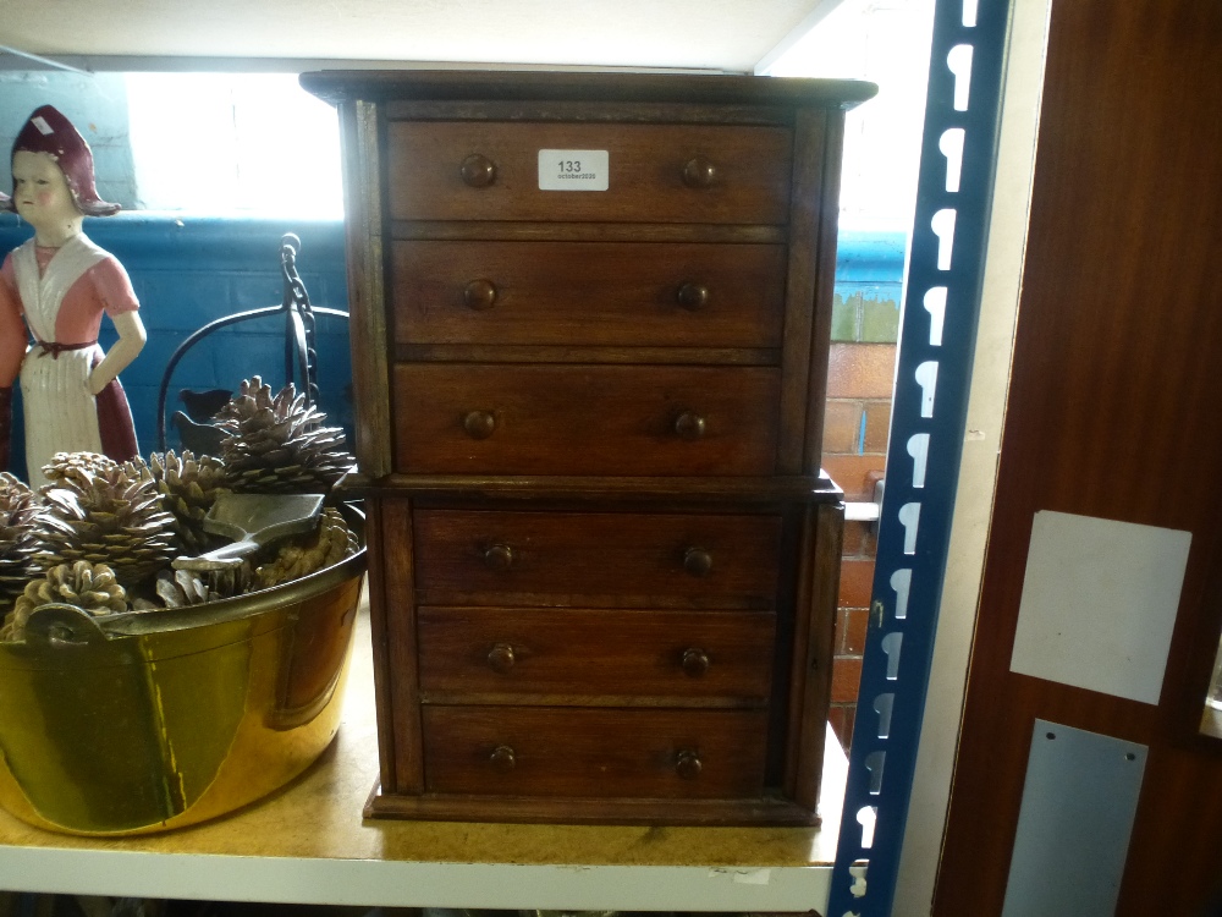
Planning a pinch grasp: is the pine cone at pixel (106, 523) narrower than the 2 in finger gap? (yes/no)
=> no
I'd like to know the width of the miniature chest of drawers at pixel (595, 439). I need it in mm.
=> 272 mm
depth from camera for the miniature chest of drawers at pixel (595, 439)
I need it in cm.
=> 54.9 cm
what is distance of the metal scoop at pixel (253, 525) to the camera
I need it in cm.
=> 60.1 cm
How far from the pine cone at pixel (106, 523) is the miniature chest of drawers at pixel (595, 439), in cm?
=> 29.6 cm
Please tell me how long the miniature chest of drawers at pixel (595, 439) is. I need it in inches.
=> 17.1 in
